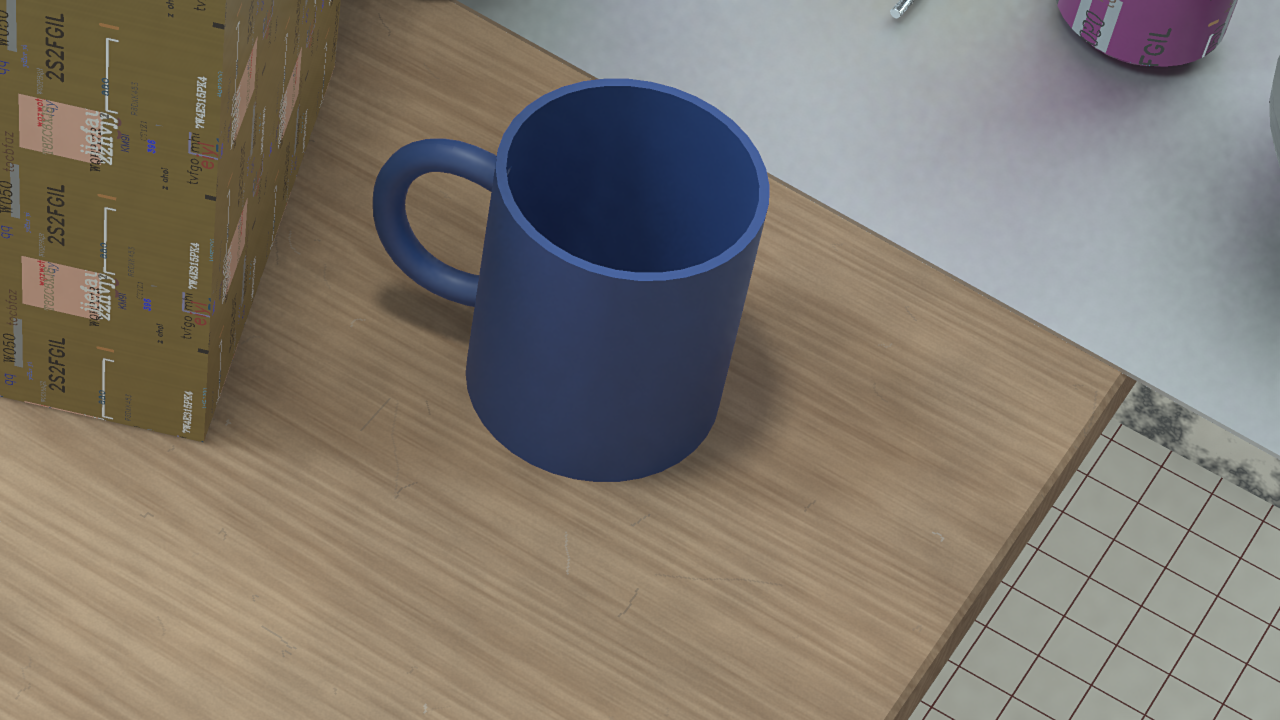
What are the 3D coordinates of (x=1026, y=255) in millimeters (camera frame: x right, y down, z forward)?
(126, -34, 1030)

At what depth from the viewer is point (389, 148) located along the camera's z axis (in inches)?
40.32

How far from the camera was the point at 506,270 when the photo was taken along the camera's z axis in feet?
2.96

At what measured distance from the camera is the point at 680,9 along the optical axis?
1082mm

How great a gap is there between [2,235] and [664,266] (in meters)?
0.21

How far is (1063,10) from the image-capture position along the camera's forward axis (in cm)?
109.6

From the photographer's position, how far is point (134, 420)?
934mm

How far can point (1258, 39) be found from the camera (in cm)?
111.2

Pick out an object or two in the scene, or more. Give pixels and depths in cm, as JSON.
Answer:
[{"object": "mug", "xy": [576, 324], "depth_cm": 89.6}]

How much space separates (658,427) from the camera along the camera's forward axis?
0.93 meters

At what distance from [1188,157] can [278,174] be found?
1.026 feet

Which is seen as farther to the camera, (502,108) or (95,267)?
(502,108)

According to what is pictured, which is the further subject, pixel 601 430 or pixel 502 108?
pixel 502 108

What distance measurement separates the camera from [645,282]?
87.9 centimetres

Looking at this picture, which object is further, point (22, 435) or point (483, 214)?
point (483, 214)

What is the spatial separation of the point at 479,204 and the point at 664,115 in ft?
0.33

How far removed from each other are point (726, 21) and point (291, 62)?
0.20 m

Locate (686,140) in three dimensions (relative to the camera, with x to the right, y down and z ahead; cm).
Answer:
(1.4, -6.5, 93.8)
